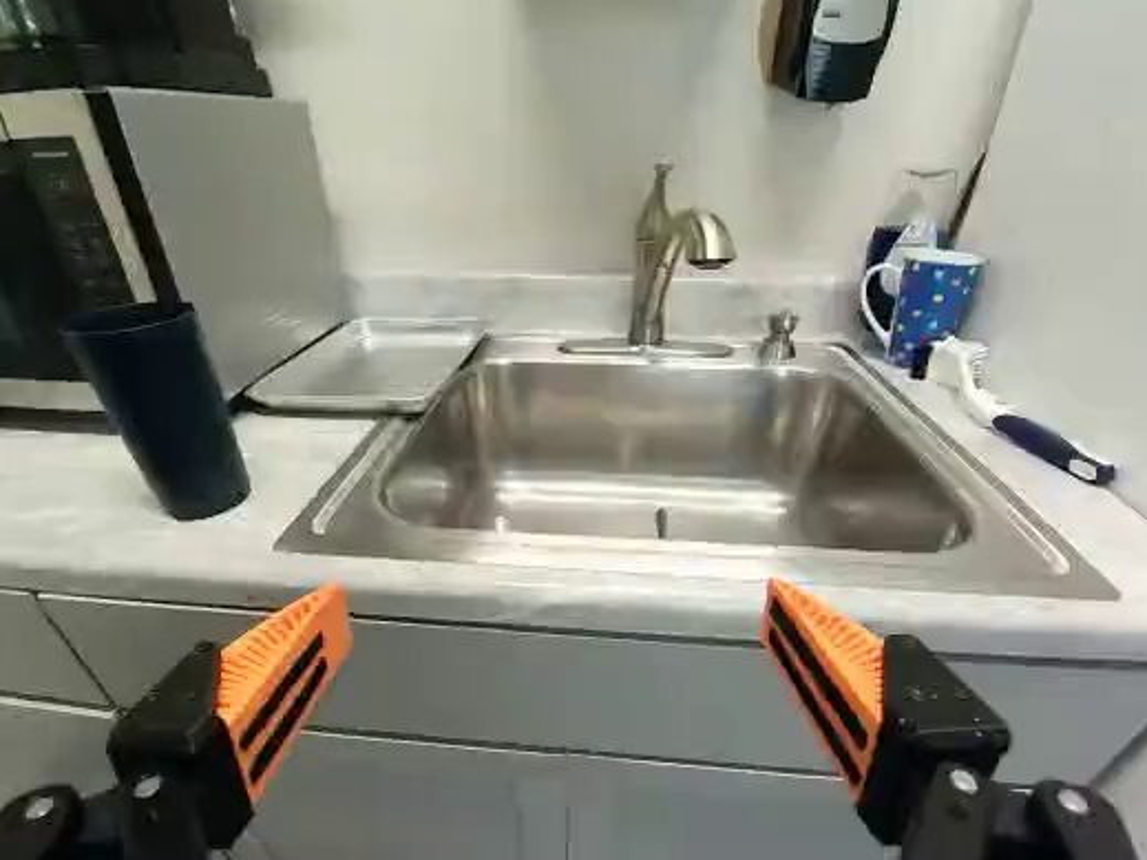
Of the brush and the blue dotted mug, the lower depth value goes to the brush.
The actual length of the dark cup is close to 7.1 inches.
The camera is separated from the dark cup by 15.8 inches.
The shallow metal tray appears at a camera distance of 30.0 inches.
